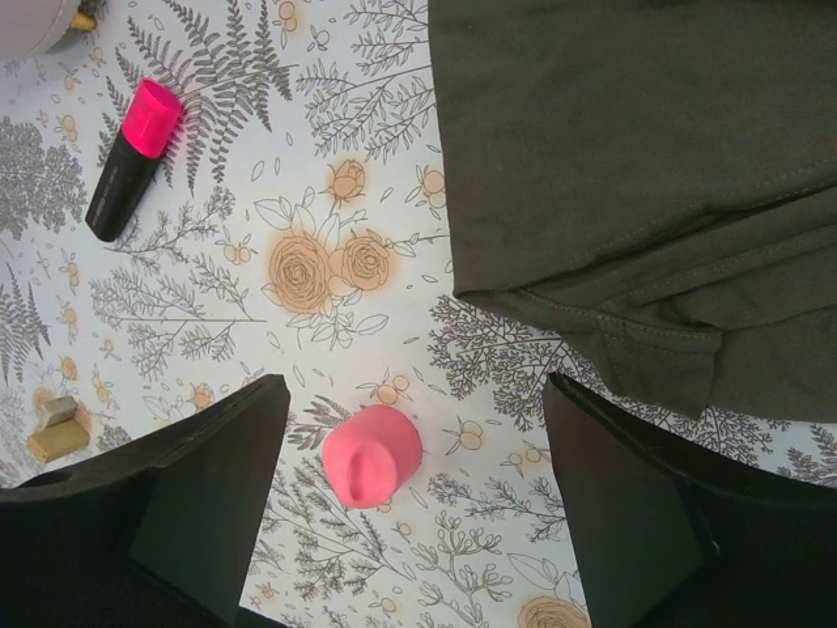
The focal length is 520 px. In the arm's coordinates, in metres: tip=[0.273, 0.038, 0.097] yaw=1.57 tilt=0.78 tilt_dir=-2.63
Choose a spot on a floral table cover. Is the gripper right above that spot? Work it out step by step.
Floral table cover: pixel (285, 247)
Spot straight below the gripper: (502, 325)
Error right in the image ~ -0.118 m
Error up in the image ~ 0.030 m
Image right, in the arm's axes = (cos(yaw), sin(yaw)) = (cos(1.57), sin(1.57)) = (0.001, 1.000)
Image up, in the arm's axes = (-sin(yaw), cos(yaw)) = (-1.000, 0.001)
Move = error right * image right + error up * image up = -0.118 * (0.001, 1.000) + 0.030 * (-1.000, 0.001) = (-0.030, -0.118) m
Target = tip + move = (0.273, 0.038) + (-0.030, -0.118) = (0.243, -0.080) m
Distance to move = sqrt((-0.030)**2 + (-0.118)**2) = 0.122 m
Lined up (within 0.02 m)? 0.122 >= 0.02, so no
